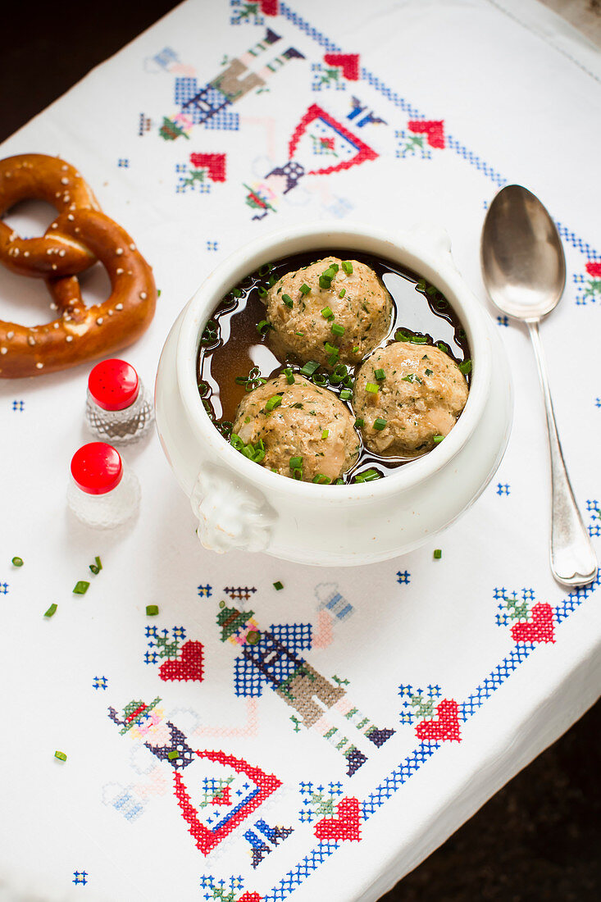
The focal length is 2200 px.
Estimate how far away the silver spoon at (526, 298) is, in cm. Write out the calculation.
Opposite edges: (513, 184), (556, 580)
True span parallel to the image plane ≈ 19.0 cm
Span in the image = √((556 - 513)² + (580 - 184)²) = 398 px
Distance = focal length × true span / span in the image = 2200 × 19.0 / 398 = 105.0 cm
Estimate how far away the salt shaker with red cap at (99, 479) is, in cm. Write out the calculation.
Opposite edges: (103, 442), (103, 529)
True span parallel to the image plane ≈ 3.9 cm
Span in the image = 529 - 442 = 87 px
Distance = focal length × true span / span in the image = 2200 × 3.9 / 87 = 98.6 cm
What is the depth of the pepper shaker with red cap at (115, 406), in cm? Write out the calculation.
Opposite edges: (119, 359), (119, 444)
True span parallel to the image plane ≈ 3.9 cm
Span in the image = 444 - 359 = 85 px
Distance = focal length × true span / span in the image = 2200 × 3.9 / 85 = 100.9 cm
